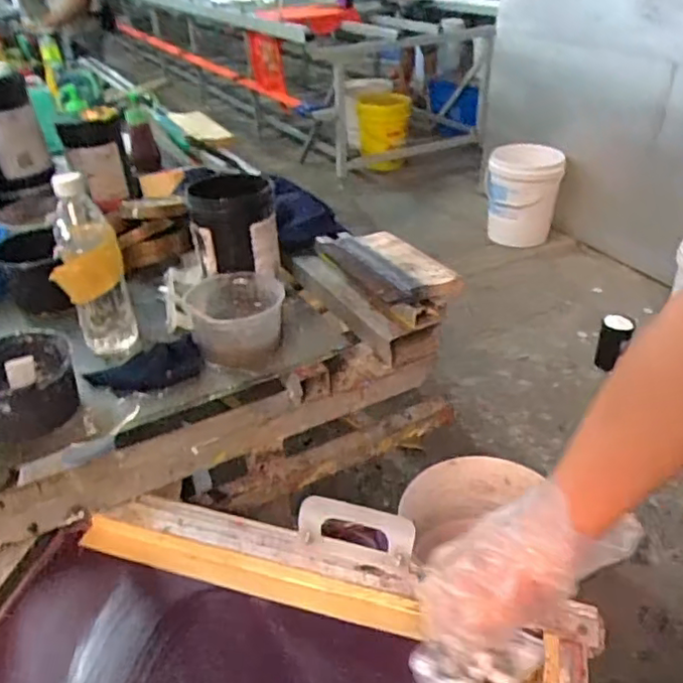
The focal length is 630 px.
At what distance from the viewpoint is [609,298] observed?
2310 mm

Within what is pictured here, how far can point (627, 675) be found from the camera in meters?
1.172

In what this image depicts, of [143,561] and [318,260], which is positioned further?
[318,260]

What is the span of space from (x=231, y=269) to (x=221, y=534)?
1.045ft

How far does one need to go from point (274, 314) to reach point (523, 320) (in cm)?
162.9

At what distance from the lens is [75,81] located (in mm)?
1481

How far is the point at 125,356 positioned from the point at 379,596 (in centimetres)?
40.1

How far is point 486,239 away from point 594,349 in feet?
2.382

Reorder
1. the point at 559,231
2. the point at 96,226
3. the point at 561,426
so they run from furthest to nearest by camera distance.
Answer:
the point at 559,231
the point at 561,426
the point at 96,226

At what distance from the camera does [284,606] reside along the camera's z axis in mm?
613

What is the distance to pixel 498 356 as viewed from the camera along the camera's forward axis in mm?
2019

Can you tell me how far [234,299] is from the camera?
77.1 cm

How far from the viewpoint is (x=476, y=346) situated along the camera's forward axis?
6.727ft

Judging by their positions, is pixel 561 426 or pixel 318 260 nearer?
pixel 318 260

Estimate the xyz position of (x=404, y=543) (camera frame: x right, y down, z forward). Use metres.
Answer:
(0.061, 0.196, 0.610)

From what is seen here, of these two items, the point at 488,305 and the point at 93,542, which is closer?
the point at 93,542

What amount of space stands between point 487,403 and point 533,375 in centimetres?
21.9

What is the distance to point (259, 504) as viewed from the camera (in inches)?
28.72

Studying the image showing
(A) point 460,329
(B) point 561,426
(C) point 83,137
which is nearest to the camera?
(C) point 83,137

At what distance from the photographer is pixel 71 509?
2.137 ft

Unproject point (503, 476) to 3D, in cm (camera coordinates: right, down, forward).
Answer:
(31.8, 26.6, 123.9)

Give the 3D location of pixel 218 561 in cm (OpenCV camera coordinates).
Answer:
(-12.5, 22.4, 64.0)

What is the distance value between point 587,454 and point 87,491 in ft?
1.609
